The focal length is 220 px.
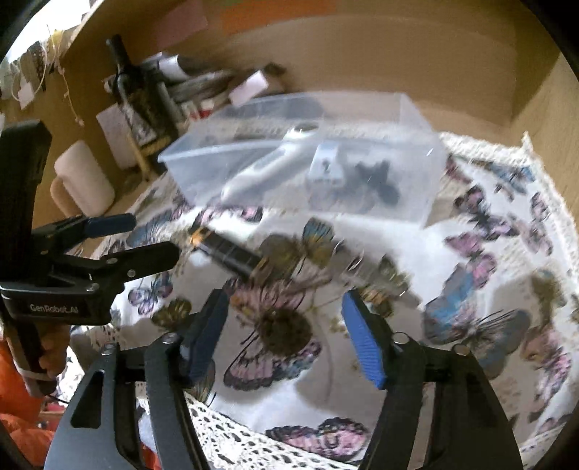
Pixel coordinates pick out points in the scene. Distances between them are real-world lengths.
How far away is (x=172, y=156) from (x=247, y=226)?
10.3cm

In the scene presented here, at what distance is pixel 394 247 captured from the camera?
0.163 meters

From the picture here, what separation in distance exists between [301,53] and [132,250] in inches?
15.08

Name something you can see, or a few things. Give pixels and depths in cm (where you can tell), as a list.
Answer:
- tube (228,252): 17.6 cm
- bin (308,170): 16.7 cm
- white cylinder (84,181)

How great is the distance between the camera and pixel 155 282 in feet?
0.611

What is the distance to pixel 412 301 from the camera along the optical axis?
5.19 inches

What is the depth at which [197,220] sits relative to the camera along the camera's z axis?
0.756ft

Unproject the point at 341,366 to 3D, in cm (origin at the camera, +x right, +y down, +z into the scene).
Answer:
(3.4, 7.6, 11.6)

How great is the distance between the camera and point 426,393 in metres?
0.089

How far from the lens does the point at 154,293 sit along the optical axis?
17.8 centimetres

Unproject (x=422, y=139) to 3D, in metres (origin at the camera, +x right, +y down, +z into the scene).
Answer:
(0.120, -0.087, 0.152)

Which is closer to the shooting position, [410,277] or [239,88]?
[410,277]

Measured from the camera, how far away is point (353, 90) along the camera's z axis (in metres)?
0.305

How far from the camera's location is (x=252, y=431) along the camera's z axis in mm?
95

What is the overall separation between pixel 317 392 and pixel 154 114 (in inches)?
16.08

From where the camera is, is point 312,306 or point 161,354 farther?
point 312,306

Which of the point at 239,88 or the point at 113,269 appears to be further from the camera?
the point at 239,88
